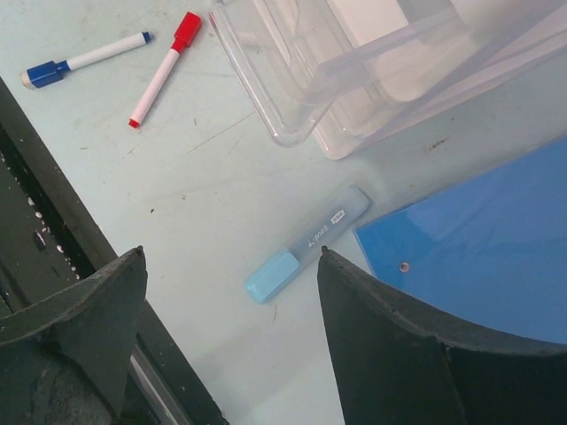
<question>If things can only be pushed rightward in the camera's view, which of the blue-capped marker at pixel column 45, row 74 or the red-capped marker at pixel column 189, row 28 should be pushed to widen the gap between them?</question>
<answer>the red-capped marker</answer>
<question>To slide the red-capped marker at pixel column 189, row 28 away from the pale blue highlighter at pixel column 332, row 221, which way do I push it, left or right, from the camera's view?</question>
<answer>left</answer>
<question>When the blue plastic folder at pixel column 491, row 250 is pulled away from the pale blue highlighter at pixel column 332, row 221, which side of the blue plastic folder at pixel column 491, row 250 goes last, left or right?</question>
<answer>left</answer>
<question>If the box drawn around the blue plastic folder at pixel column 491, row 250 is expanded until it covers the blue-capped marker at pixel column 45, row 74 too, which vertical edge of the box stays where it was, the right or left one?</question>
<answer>right</answer>
